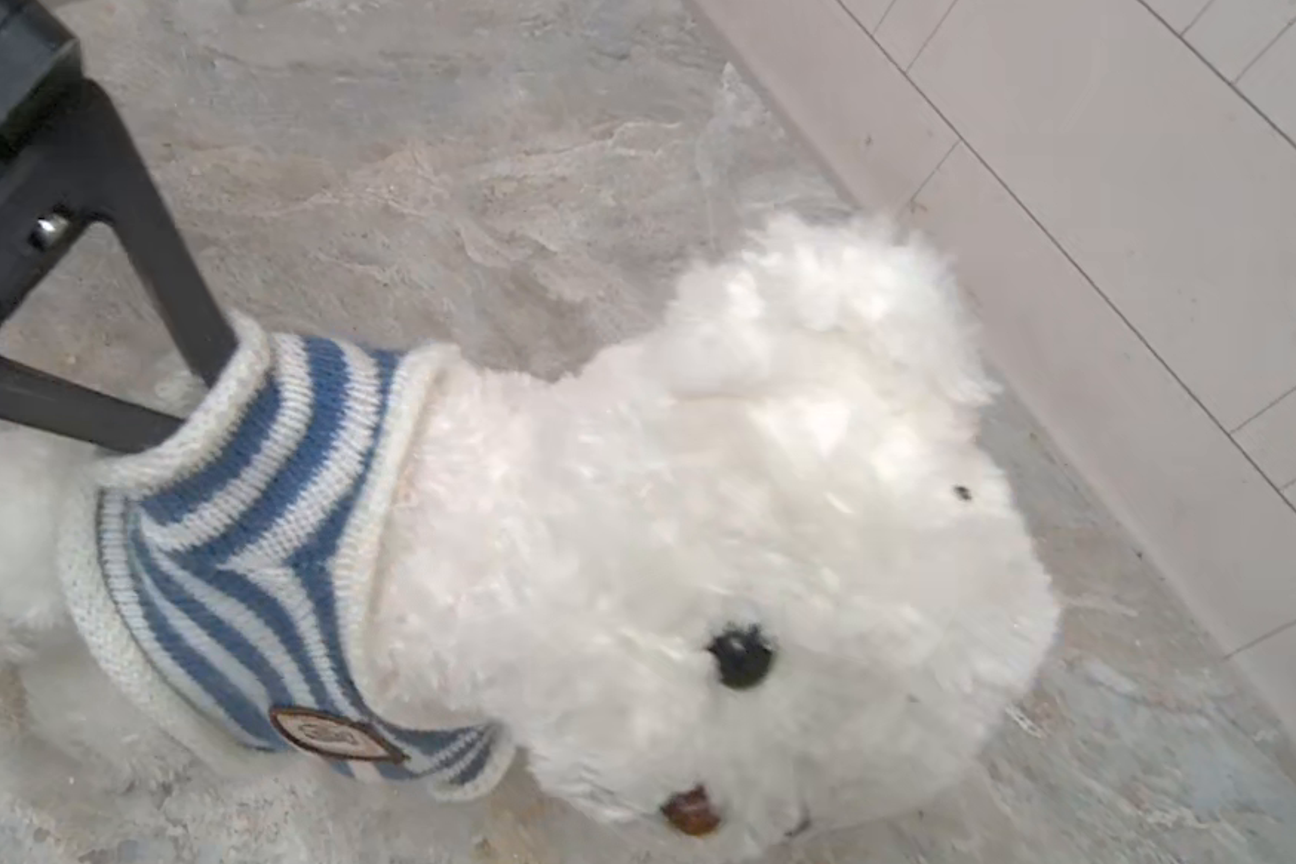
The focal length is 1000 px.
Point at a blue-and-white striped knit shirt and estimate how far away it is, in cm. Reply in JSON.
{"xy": [217, 565], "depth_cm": 22.6}
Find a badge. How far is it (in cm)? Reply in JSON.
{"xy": [316, 732], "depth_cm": 26.5}
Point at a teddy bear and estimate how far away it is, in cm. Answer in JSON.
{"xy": [682, 577], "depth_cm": 20.2}
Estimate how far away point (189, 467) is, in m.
0.21
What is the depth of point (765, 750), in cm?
21.2
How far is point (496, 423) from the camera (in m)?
0.23
